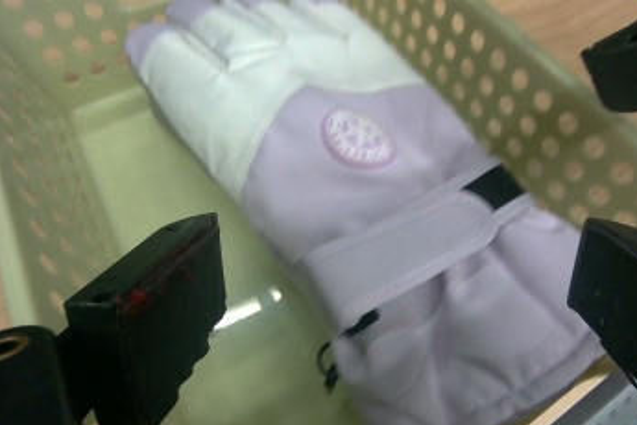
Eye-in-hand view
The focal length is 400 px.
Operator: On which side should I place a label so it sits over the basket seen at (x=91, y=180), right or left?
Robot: left
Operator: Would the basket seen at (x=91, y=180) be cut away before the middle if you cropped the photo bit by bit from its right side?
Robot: no
